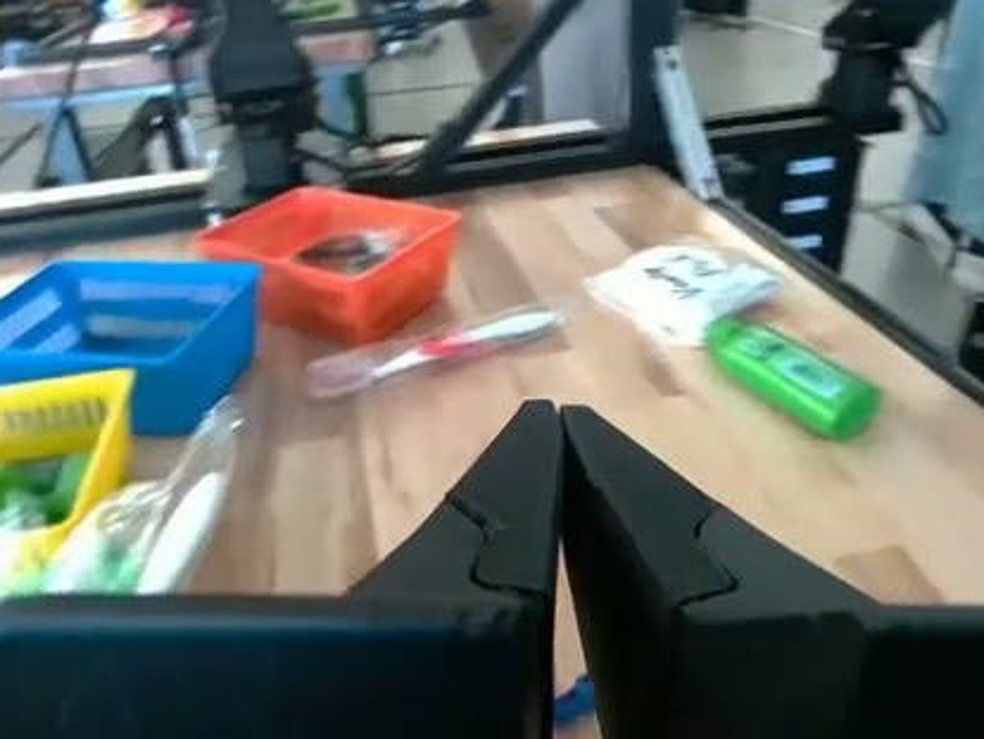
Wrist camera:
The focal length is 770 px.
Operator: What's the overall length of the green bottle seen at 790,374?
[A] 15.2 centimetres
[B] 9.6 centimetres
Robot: B
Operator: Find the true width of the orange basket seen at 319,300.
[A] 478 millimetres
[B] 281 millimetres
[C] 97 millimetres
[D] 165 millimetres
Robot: D
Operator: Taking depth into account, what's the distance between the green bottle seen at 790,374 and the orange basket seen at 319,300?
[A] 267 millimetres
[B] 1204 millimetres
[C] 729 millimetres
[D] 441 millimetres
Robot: A
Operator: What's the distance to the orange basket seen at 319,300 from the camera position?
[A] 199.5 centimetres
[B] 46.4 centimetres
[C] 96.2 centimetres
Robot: B
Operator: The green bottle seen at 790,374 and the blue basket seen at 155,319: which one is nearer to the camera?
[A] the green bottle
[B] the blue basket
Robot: A
